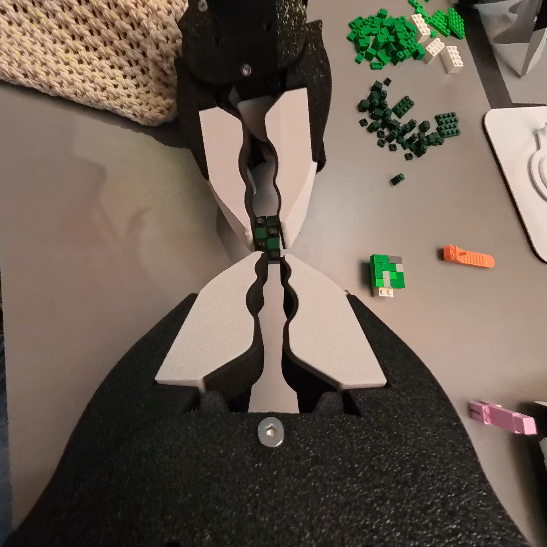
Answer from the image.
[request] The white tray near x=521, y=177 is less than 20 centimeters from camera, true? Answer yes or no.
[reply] No.
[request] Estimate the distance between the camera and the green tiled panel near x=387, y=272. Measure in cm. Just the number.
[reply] 22.4
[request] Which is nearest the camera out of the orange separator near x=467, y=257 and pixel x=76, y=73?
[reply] pixel x=76, y=73
